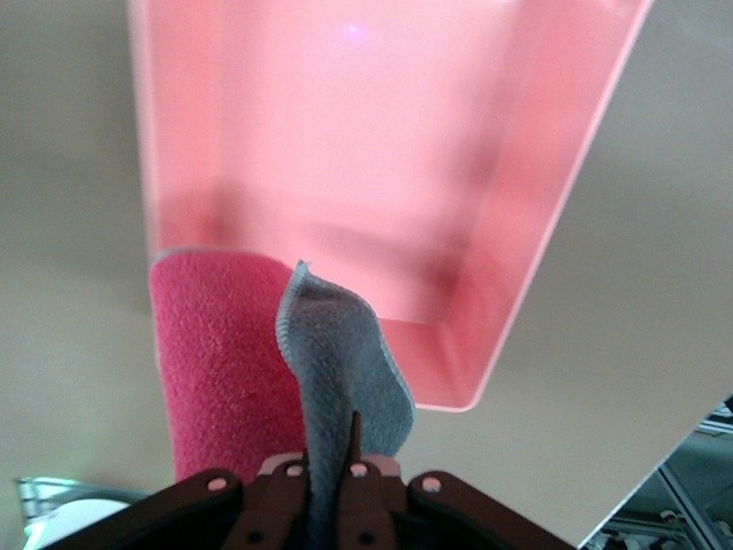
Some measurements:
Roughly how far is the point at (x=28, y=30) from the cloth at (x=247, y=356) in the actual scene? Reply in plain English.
11.5 in or so.
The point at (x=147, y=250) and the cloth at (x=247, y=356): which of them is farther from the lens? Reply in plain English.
It's the point at (x=147, y=250).
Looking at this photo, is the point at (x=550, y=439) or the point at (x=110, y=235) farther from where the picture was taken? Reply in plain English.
It would be the point at (x=550, y=439).
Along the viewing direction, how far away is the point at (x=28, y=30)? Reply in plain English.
11.7 in.
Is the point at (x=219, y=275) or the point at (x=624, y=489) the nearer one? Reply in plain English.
Going with the point at (x=219, y=275).
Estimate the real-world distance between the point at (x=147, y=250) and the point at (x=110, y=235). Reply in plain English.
It's about 1.2 in.
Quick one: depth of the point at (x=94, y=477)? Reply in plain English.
Roughly 21.2 in from the viewpoint.
